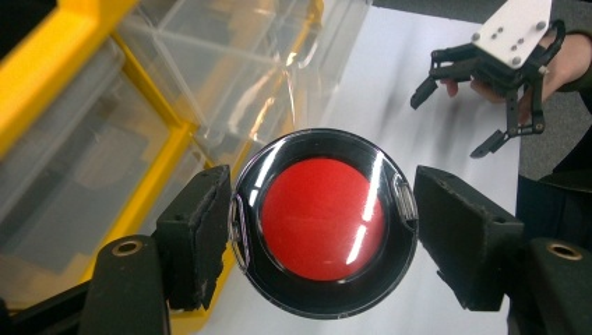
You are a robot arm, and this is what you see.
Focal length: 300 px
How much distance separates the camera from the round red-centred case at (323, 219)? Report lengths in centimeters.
Its depth is about 8.6 cm.
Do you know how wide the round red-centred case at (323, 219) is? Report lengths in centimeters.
Around 5.2 cm across.
